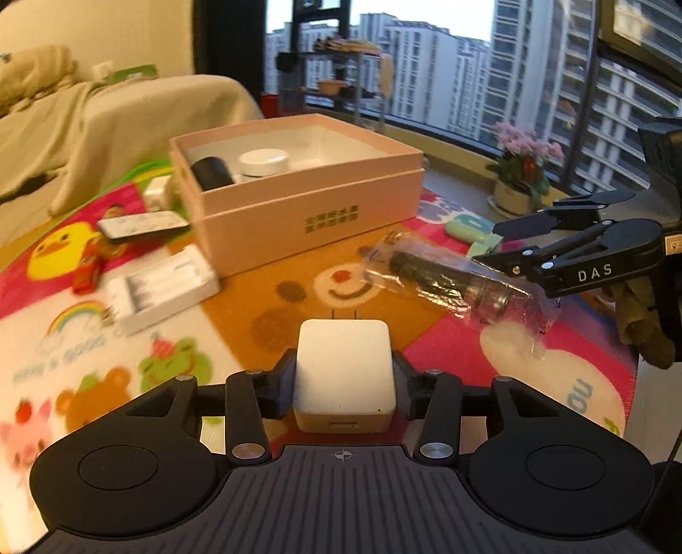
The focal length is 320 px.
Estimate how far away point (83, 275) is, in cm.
19.7
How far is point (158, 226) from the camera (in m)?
0.241
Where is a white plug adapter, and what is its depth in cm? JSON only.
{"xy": [344, 371], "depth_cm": 12.4}
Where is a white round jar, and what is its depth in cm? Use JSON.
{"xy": [263, 163], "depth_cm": 30.1}
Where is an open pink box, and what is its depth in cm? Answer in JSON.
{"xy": [299, 213], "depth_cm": 22.5}
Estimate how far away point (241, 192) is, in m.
0.193
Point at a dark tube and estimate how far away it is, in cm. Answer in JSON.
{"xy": [448, 277], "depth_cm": 20.2}
